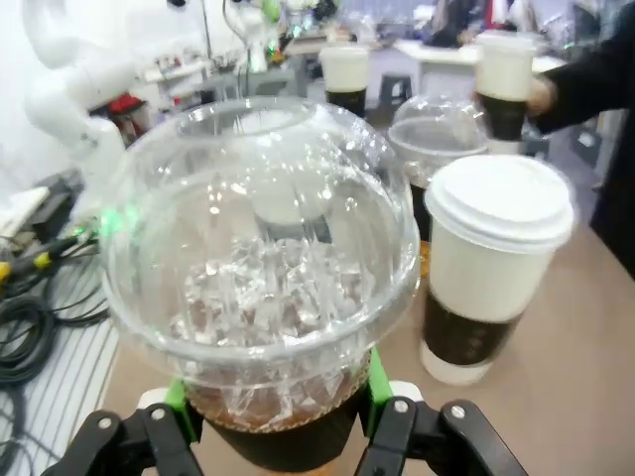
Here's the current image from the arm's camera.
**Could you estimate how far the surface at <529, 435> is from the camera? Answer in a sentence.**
Measured from the camera, the surface at <529, 435> is 8.5 inches away.

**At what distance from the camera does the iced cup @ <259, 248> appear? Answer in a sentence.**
From the viewpoint of this photo, the iced cup @ <259, 248> is 3.0 inches away.

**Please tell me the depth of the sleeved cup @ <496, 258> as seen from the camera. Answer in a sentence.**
Relative to the camera, the sleeved cup @ <496, 258> sits at a depth of 6.6 inches.

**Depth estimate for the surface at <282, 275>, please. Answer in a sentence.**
As far as I can tell, the surface at <282, 275> is 2.9 inches from the camera.

